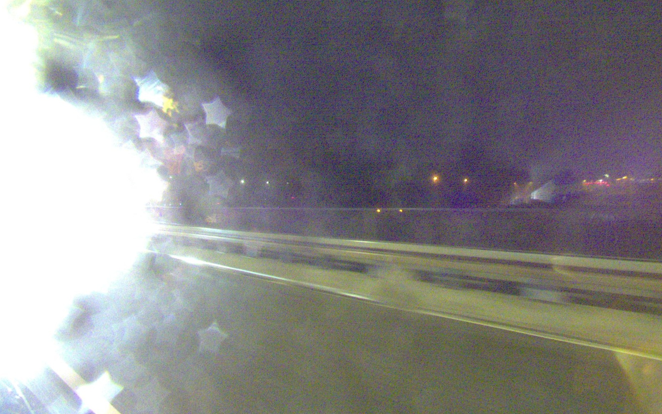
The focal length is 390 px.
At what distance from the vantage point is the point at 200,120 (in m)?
2.82

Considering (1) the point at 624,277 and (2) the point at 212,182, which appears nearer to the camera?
(1) the point at 624,277

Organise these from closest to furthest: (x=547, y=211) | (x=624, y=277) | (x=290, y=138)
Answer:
(x=290, y=138)
(x=624, y=277)
(x=547, y=211)

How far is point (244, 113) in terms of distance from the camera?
2.56 m

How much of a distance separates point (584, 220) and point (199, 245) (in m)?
10.4

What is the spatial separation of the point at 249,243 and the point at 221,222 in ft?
24.9

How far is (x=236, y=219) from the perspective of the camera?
15412mm

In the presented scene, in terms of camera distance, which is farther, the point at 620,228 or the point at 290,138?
the point at 620,228

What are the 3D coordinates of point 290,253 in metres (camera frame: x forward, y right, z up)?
(8.69, -0.91, -0.99)

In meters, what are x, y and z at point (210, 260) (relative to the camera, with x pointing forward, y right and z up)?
(9.99, -3.05, -1.31)

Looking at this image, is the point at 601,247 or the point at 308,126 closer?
the point at 308,126

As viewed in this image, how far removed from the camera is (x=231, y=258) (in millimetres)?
10034

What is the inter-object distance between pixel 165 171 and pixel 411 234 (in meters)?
76.0

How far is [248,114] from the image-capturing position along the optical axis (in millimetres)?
2548

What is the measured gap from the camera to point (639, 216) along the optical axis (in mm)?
6576

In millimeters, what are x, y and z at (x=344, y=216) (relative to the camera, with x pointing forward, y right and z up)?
(11121, 373, -264)

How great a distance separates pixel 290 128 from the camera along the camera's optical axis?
98.8 inches

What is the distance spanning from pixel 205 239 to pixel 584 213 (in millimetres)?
8869

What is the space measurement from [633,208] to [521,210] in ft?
5.87

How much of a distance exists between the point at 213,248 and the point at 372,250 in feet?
21.9

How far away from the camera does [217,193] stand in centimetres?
7817

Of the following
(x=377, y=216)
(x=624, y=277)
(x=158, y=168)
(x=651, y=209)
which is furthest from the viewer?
(x=158, y=168)

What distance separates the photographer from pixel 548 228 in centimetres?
755
